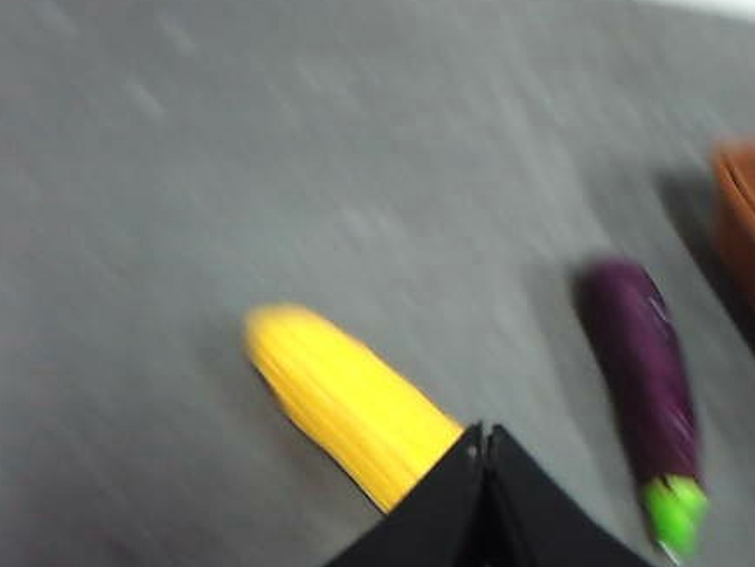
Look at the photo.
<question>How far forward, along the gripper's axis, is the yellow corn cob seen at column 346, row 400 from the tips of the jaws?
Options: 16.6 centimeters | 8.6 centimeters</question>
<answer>16.6 centimeters</answer>
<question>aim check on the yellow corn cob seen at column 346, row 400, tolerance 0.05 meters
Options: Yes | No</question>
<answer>No</answer>
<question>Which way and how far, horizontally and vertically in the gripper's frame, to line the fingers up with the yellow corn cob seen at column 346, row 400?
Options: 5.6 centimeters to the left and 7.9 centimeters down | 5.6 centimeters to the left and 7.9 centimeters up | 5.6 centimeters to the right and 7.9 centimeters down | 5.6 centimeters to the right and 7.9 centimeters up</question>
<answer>5.6 centimeters to the left and 7.9 centimeters down</answer>
